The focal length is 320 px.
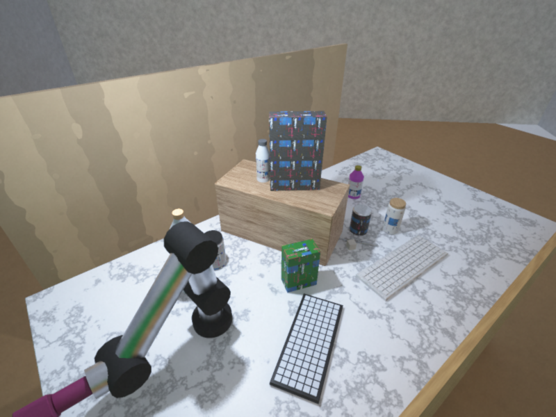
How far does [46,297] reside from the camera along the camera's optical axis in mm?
1025

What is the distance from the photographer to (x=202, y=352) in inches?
34.63

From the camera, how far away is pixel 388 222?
4.124ft

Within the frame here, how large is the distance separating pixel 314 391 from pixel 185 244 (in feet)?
1.589

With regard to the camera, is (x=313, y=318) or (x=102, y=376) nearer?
(x=102, y=376)

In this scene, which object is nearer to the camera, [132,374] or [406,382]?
[132,374]

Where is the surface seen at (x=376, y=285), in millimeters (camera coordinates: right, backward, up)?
(328, -1052, -256)

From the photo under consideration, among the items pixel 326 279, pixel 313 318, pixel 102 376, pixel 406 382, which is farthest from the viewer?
pixel 326 279

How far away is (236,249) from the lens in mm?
1208

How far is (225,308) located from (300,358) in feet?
0.867

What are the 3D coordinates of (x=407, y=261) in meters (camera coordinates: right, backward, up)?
(0.468, -1.139, -0.192)

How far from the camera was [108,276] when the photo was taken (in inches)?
43.28

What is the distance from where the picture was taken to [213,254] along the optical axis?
753 millimetres

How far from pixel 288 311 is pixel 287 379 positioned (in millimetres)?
218

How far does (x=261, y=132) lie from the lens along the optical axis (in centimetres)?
176.1

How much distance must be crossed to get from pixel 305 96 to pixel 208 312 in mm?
1408

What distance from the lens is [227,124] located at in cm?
159.7

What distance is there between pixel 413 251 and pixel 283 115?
70.0 cm

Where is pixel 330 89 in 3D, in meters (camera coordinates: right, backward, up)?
(0.323, -1.940, 0.733)

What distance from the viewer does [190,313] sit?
980 millimetres

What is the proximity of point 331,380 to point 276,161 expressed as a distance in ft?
2.177

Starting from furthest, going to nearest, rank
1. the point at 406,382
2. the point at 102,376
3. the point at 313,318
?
the point at 313,318 → the point at 406,382 → the point at 102,376
